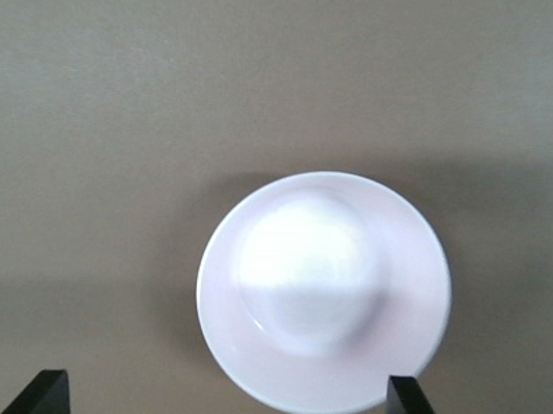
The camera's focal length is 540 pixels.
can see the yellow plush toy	No.
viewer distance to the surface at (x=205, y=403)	0.31 m.
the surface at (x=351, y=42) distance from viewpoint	0.28 m.
